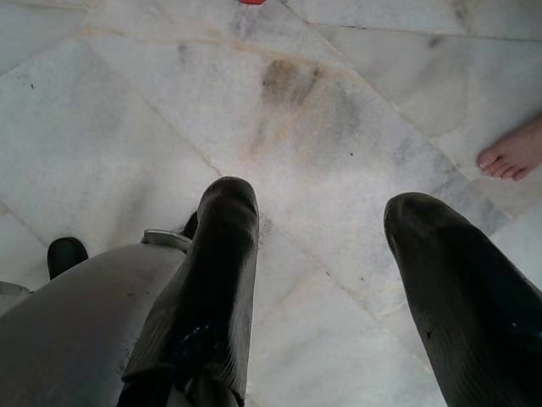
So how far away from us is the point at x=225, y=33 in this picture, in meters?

0.643 m

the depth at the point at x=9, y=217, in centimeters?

62.9 cm

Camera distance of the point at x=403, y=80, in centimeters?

66.4 cm

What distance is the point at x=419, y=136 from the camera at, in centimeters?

66.8 cm

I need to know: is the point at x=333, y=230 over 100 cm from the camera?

no

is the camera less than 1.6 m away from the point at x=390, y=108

yes

